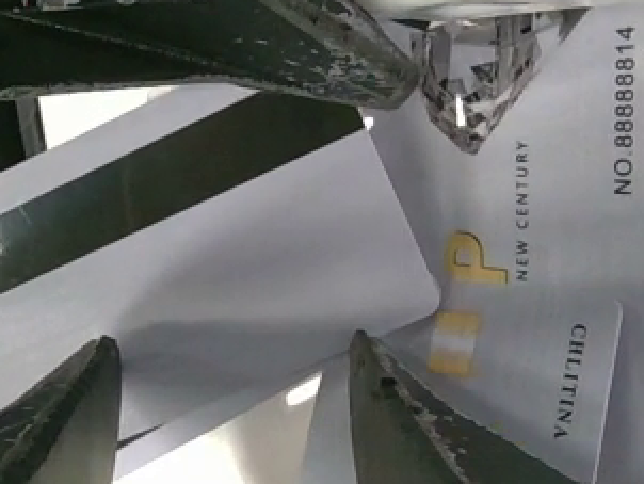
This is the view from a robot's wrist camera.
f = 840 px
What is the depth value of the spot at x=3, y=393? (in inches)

approximately 5.7 in

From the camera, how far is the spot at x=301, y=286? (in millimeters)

approximately 146 mm

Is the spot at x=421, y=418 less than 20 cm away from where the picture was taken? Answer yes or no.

yes

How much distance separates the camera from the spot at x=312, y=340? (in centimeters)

approximately 14.8 cm

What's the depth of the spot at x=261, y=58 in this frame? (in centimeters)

approximately 11.5 cm

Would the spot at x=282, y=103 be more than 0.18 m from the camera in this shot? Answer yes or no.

no

